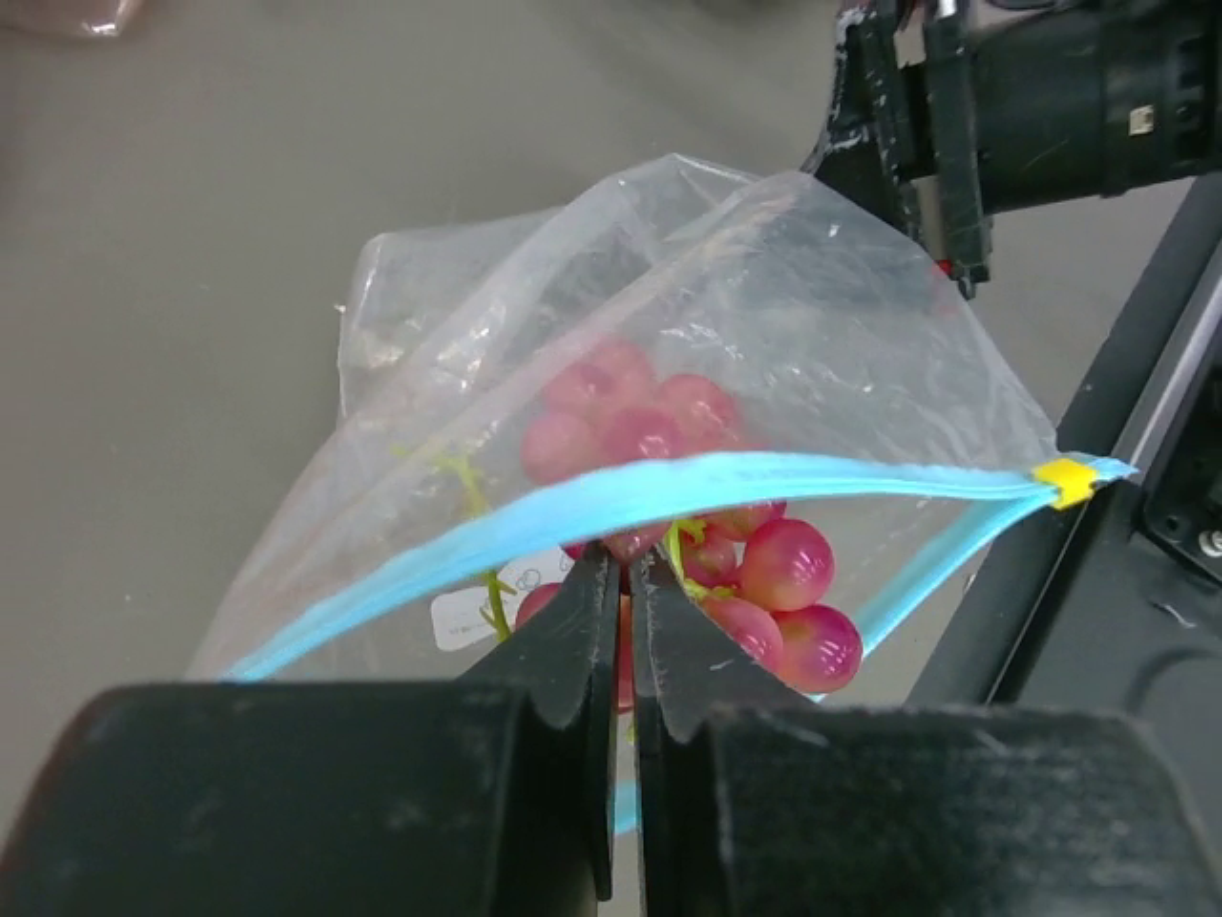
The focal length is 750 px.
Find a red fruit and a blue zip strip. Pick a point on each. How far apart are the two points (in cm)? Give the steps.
Red fruit: pixel (787, 554), depth ≈ 14.5 cm
Blue zip strip: pixel (604, 501), depth ≈ 13.0 cm
Gap in the image plane ≈ 3.7 cm
Depth gap = 14.5 - 13.0 = 1.5 cm
Total distance = sqrt(gap in the image plane^2 + depth gap^2) = sqrt(3.7^2 + 1.5^2) = 4.0 cm
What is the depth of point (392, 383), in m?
0.322
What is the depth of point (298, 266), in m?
0.336
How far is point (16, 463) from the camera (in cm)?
28.8
